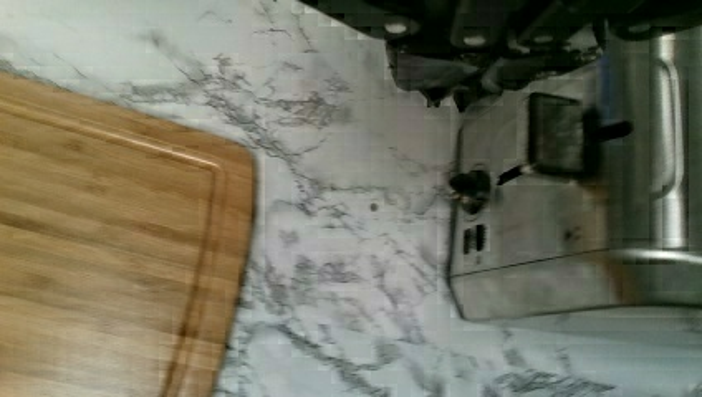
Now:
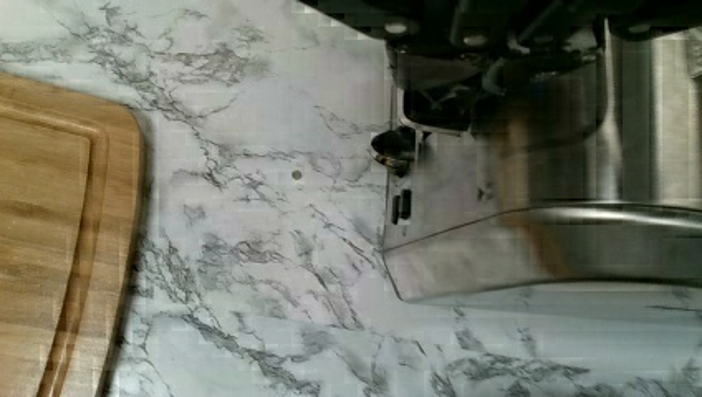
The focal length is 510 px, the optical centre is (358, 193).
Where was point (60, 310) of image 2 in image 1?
[182, 317]
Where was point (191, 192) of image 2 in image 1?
[286, 219]
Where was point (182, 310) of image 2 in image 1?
[278, 320]
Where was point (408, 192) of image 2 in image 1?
[481, 227]
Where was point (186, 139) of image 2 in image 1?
[283, 173]
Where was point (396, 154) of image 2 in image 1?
[473, 194]
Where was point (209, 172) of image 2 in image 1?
[302, 203]
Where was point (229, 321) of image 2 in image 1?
[315, 332]
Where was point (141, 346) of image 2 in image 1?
[242, 351]
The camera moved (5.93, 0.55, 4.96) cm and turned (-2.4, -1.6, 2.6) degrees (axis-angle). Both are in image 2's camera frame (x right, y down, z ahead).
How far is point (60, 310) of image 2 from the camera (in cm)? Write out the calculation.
Same point in image 1: (182, 317)
Lens distortion: small
With the camera's turn undone = (182, 317) rotated by (2.4, 1.6, -2.6) degrees = (205, 301)
Shift in x = 205 − 60 = 145 px
Pixels from centre = 205 − 358 = -153 px
Depth = (focal length × move right − pixels from centre × move ahead) ÷ shift = (510 × 5.93 − (-153) × 4.96) ÷ 145 = (3024.3 − (-758.88)) ÷ 145 = 3783.18 ÷ 145 = 26.1 cm
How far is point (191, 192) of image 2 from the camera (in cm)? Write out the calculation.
Same point in image 1: (286, 219)
Lens distortion: small
With the camera's turn undone = (286, 219) rotated by (2.4, 1.6, -2.6) degrees = (301, 200)
Shift in x = 301 − 191 = 110 px
Pixels from centre = 301 − 358 = -57 px
Depth = (focal length × move right − pixels from centre × move ahead) ÷ shift = (510 × 5.93 − (-57) × 4.96) ÷ 110 = (3024.3 − (-282.72)) ÷ 110 = 3307.02 ÷ 110 = 30.1 cm
